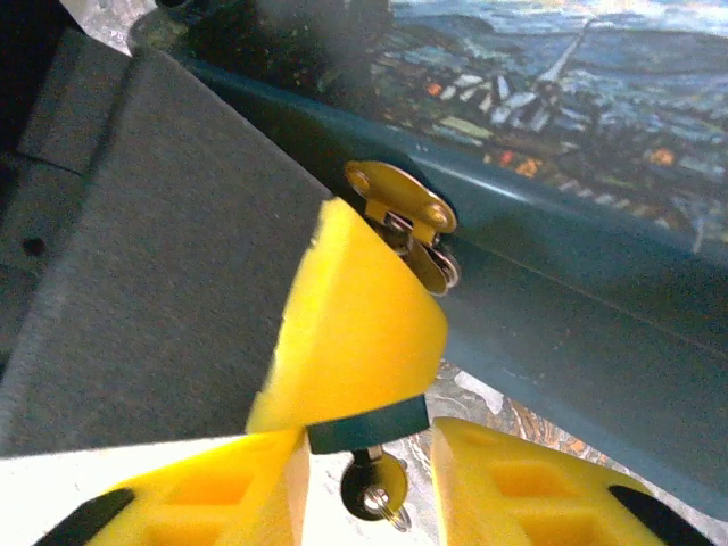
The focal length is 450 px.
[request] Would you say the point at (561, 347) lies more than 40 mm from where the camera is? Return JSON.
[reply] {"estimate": true}
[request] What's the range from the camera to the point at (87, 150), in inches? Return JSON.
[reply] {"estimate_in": 2.4}
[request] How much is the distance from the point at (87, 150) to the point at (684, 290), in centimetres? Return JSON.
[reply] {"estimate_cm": 8.4}
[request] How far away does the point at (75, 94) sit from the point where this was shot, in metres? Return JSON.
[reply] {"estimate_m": 0.062}
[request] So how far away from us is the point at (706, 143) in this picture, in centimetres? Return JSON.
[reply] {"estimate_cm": 6.3}
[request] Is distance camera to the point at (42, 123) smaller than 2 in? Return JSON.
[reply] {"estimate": false}
